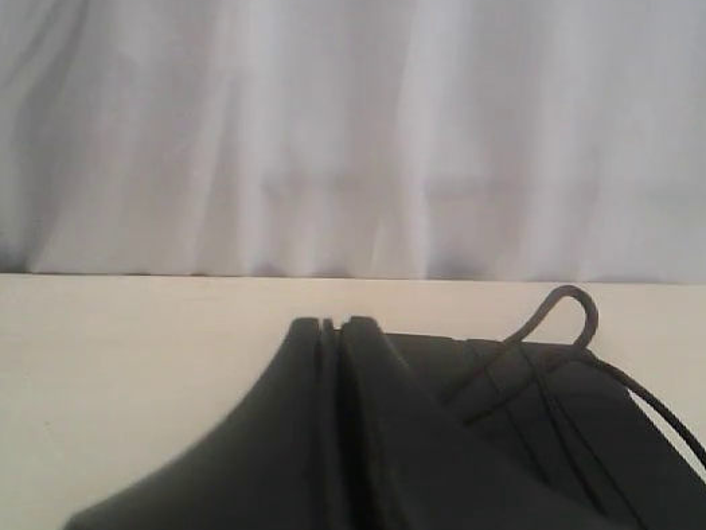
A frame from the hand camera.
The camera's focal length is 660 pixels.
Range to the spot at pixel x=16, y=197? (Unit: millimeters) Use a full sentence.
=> The spot at pixel x=16, y=197 has a depth from the camera of 639mm.
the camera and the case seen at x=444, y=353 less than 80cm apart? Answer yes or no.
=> yes
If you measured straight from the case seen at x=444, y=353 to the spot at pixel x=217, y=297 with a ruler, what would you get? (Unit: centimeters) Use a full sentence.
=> In the real scene, the case seen at x=444, y=353 and the spot at pixel x=217, y=297 are separated by 26.8cm, point to point.
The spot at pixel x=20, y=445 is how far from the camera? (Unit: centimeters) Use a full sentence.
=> The distance between the lens and the spot at pixel x=20, y=445 is 44.6cm.
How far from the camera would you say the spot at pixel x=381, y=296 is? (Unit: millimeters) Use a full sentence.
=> In this image, the depth of the spot at pixel x=381, y=296 is roughly 708mm.
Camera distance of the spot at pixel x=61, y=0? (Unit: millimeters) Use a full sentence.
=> The z-distance from the camera to the spot at pixel x=61, y=0 is 562mm.
